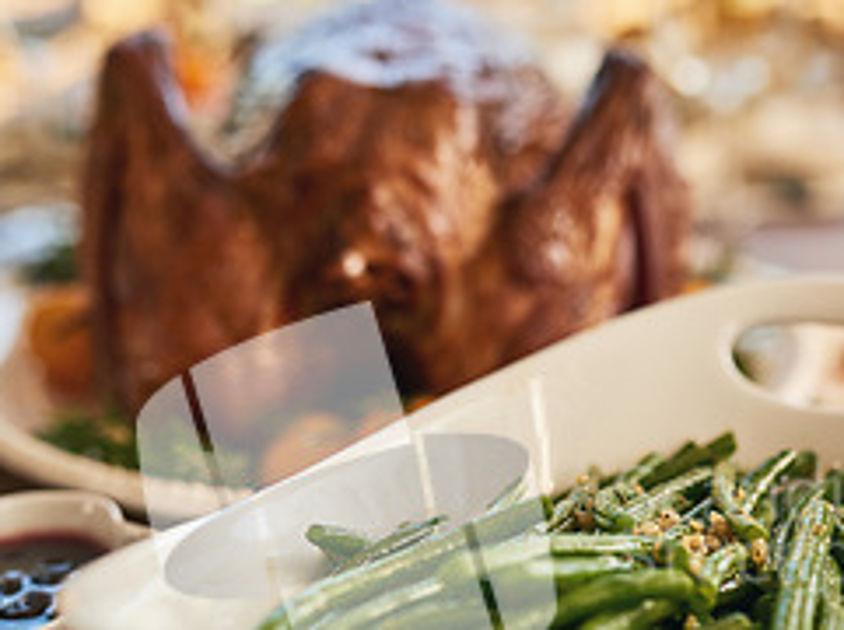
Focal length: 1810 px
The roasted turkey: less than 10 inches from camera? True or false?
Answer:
false
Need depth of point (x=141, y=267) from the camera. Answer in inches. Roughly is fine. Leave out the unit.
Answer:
31
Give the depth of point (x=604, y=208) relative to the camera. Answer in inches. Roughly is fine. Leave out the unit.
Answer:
32
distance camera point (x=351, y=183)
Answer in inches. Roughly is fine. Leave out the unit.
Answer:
30
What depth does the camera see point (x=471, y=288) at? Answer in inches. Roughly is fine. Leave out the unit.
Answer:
31
